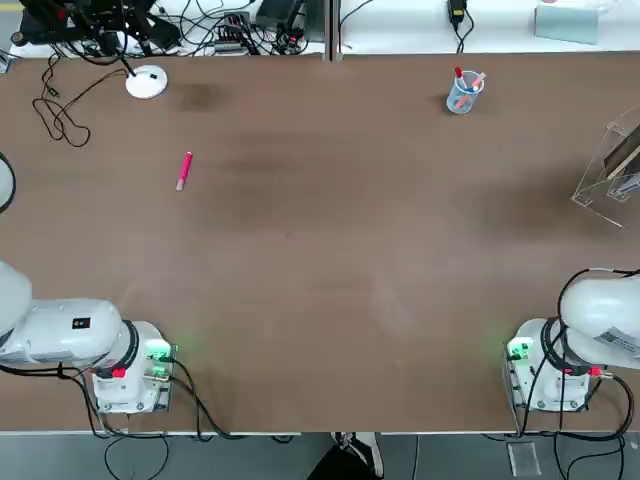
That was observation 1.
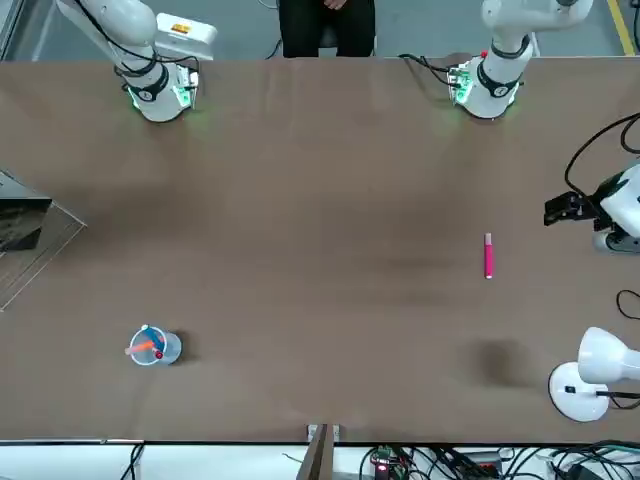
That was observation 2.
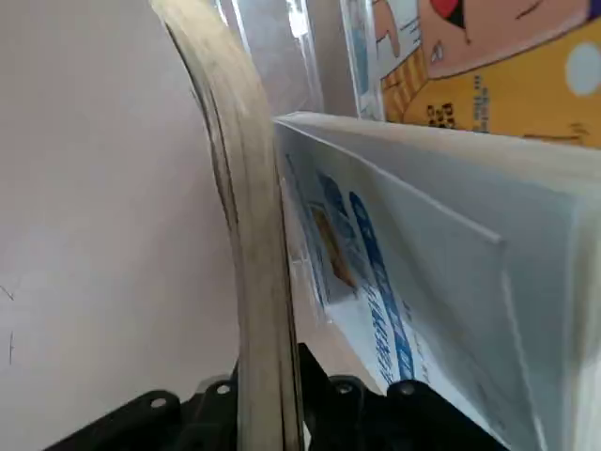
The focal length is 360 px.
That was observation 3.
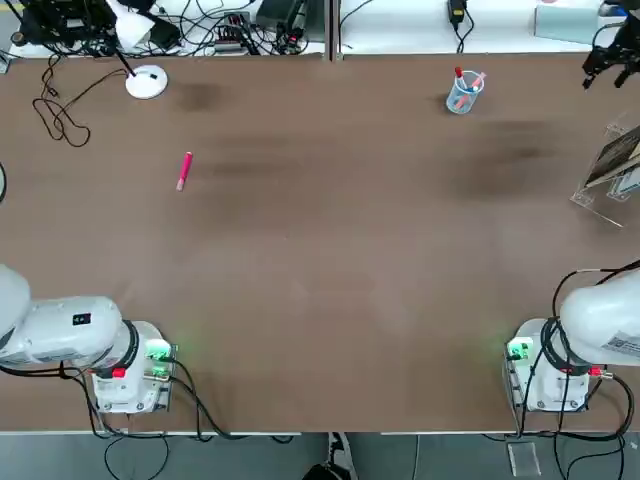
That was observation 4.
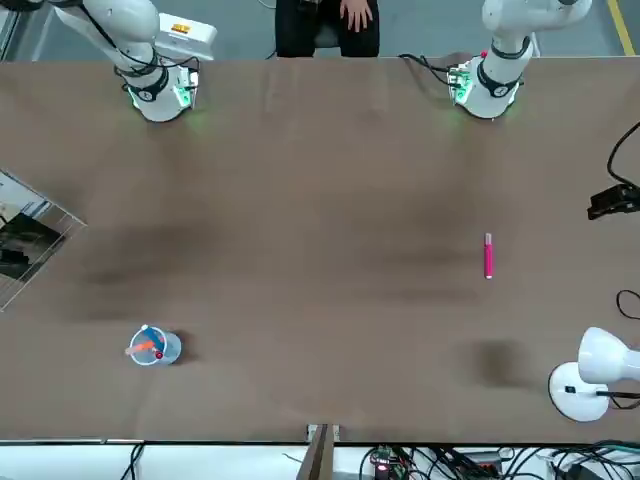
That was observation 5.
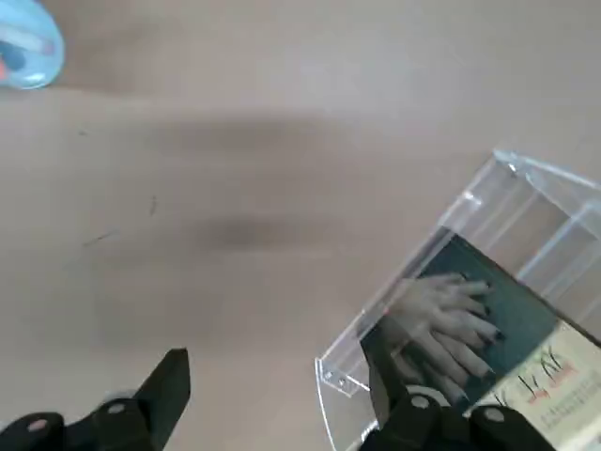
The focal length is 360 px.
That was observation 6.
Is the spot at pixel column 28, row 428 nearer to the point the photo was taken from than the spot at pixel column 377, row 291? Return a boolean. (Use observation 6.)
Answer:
true
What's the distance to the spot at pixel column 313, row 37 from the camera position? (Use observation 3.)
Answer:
32.4 cm
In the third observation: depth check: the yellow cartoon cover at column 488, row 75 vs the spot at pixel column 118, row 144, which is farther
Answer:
the spot at pixel column 118, row 144
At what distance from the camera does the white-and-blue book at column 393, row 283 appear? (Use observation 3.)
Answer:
14.2 cm
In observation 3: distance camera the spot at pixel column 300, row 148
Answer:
20.1 cm
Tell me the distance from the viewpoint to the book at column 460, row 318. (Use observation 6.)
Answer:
31.6 cm
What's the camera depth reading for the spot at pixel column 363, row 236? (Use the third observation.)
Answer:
15.3 cm
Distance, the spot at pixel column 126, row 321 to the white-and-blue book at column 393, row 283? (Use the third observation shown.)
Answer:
37.4 cm
